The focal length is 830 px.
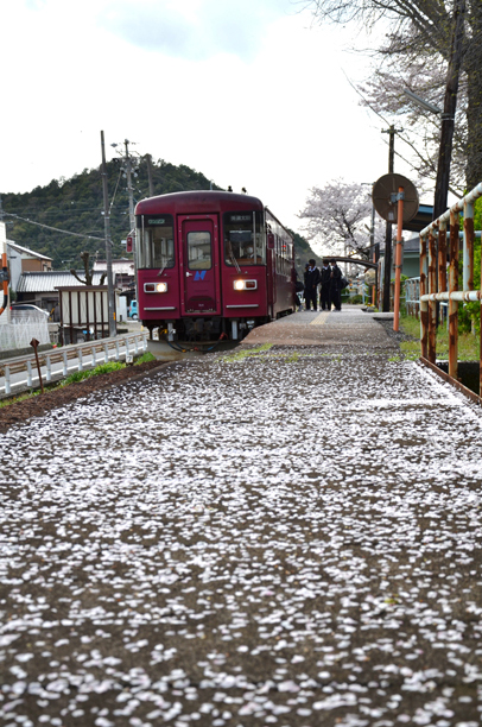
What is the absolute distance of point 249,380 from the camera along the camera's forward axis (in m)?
8.22

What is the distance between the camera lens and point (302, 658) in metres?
2.00

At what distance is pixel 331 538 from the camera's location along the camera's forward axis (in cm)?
294

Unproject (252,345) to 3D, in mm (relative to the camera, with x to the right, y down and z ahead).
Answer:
(172, -281, 12703)

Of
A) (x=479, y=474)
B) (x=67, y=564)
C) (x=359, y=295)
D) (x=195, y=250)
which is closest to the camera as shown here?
(x=67, y=564)

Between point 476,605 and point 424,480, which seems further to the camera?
point 424,480

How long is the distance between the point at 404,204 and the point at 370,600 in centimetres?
1355

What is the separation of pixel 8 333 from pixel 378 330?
2029 centimetres

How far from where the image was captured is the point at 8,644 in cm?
211

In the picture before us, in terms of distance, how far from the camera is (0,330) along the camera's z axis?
31609 mm

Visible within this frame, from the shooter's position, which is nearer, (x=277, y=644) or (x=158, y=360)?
(x=277, y=644)

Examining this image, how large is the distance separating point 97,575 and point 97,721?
888 mm

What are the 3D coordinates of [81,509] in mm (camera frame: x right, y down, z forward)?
(-652, 594, 3400)

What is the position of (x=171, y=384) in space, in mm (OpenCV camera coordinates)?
(-676, 202, 8109)

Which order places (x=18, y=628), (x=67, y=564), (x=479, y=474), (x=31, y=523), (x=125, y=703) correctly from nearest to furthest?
(x=125, y=703)
(x=18, y=628)
(x=67, y=564)
(x=31, y=523)
(x=479, y=474)

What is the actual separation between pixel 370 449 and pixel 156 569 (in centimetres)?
211

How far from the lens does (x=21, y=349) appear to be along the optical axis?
30.3 meters

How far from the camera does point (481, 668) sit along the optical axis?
192 centimetres

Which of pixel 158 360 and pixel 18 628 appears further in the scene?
pixel 158 360

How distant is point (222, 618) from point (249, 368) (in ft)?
23.6

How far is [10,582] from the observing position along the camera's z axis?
2.56 m

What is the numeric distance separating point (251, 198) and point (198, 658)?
15670 mm

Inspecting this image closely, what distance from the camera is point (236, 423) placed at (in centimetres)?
555
